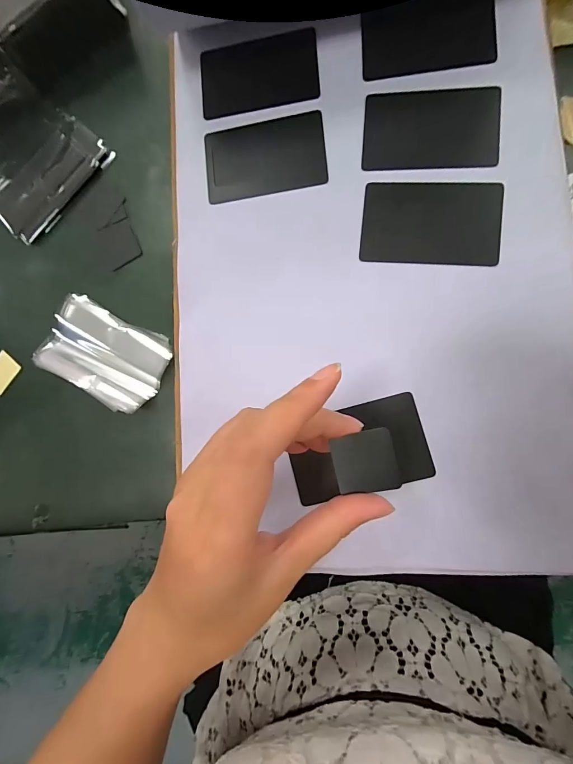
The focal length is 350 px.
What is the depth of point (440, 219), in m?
0.225
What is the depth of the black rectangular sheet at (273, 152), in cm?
24.7
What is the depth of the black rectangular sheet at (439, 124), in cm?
23.1
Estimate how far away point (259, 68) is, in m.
0.249
